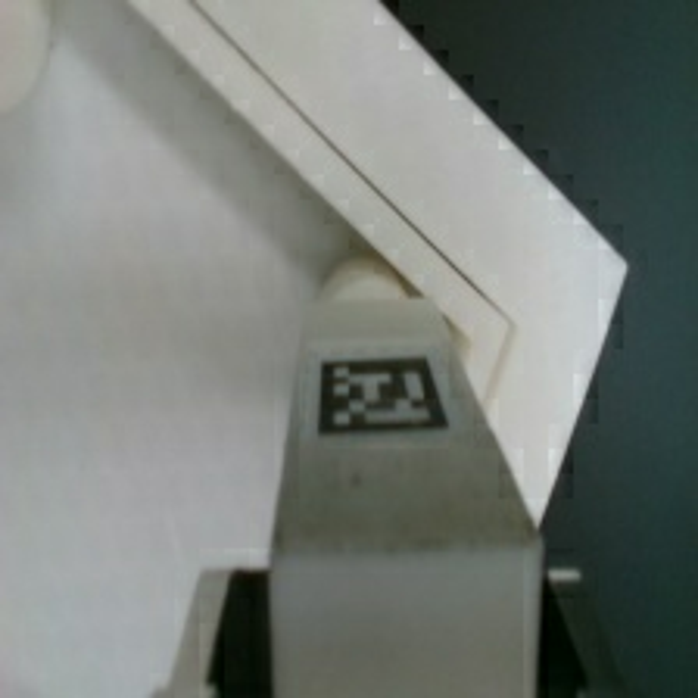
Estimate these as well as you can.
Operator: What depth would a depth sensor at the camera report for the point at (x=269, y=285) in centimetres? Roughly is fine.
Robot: 15 centimetres.
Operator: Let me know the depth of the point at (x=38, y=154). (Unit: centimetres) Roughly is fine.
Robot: 14 centimetres.
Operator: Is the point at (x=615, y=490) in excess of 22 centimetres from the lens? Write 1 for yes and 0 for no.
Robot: 0
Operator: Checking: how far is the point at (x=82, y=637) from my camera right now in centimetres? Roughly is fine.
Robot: 16 centimetres.
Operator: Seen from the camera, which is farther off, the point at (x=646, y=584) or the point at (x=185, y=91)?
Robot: The point at (x=646, y=584).
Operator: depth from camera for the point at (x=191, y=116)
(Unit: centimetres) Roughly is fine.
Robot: 14 centimetres.
